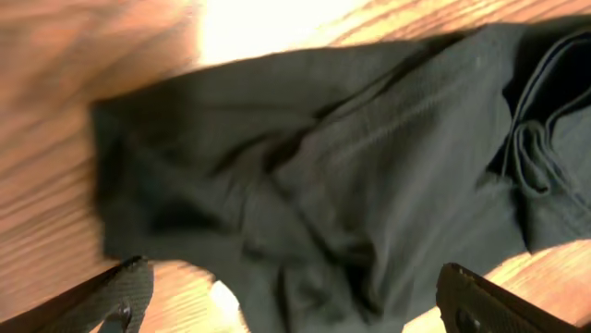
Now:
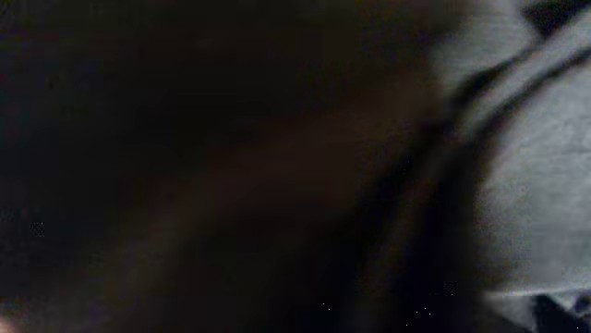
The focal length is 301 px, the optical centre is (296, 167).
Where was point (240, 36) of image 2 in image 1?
[228, 153]
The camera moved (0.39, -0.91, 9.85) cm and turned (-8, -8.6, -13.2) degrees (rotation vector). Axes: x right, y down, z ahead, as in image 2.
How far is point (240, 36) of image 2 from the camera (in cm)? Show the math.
Same point in image 1: (228, 153)
Lens distortion: small
Corrected for the turn = (228, 153) rotated by (8, 8.6, 13.2) degrees = (283, 101)
Disparity in y = 101 - 36 = 65 px
Pixels from centre = 101 - 167 = -66 px
Depth = (focal length * move down - pixels from centre * move ahead) / disparity = (301 * (-0.91) - (-66) * 9.85) / 65 = (-273.91 - (-650.1)) / 65 = 376.19 / 65 = 5.8 cm
